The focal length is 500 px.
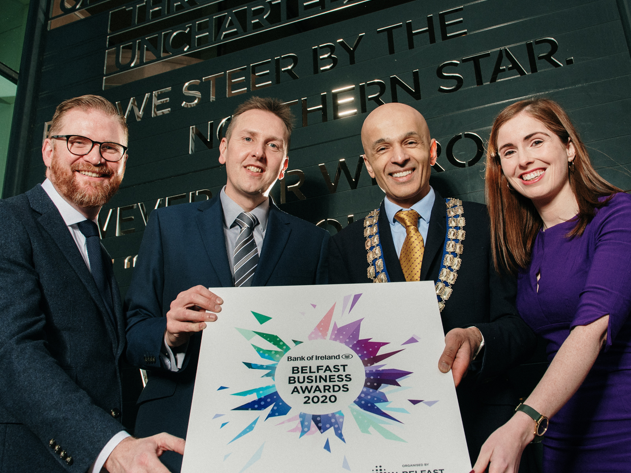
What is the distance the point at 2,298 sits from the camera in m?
1.48

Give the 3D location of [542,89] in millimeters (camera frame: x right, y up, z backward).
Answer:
(1172, 755, -2604)

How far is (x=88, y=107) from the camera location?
218 centimetres

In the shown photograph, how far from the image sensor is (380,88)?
9.83 ft

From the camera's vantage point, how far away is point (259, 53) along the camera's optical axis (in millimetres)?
3389

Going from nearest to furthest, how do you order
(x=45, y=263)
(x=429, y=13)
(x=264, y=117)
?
(x=45, y=263) → (x=264, y=117) → (x=429, y=13)

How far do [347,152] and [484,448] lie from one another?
6.71ft

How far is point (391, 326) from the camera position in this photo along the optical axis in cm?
139

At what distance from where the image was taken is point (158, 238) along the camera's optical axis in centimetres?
198

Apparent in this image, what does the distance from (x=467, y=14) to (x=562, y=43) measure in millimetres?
571

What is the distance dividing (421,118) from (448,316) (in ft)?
2.85

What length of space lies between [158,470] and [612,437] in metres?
1.28

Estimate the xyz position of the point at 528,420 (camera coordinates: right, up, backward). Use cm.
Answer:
(52, -45, -121)

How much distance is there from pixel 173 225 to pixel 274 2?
7.04 ft

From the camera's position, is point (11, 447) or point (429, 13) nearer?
point (11, 447)

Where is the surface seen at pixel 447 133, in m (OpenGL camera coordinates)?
(0.72, 0.56, -2.74)

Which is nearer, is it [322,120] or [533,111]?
[533,111]

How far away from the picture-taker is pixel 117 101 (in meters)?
3.73

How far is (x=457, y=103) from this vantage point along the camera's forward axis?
2773 millimetres

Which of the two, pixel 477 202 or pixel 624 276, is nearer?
pixel 624 276

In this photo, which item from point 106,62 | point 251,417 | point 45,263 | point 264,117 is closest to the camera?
point 251,417

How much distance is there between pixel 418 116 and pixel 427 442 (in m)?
1.38

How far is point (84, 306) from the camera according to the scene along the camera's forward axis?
168 centimetres
